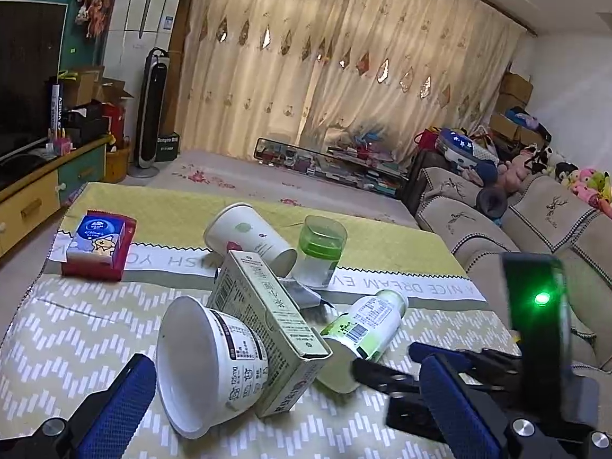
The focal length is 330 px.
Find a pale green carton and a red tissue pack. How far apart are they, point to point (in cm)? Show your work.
Pale green carton: pixel (271, 334), depth: about 22.1 cm
Red tissue pack: pixel (99, 244), depth: about 30.6 cm
Offset in the image plane: about 20.0 cm
Depth offset = 30.6 - 22.1 = 8.5 cm
Distance = sqrt(offset in the image plane^2 + depth offset^2) = sqrt(20.0^2 + 8.5^2) = 21.7 cm
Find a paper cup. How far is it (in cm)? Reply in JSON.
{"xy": [247, 236], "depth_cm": 34.4}
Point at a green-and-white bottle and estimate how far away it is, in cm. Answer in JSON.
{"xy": [364, 331], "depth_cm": 26.1}
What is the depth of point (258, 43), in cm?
225.8
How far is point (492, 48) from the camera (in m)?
1.98
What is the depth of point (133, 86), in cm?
196.0
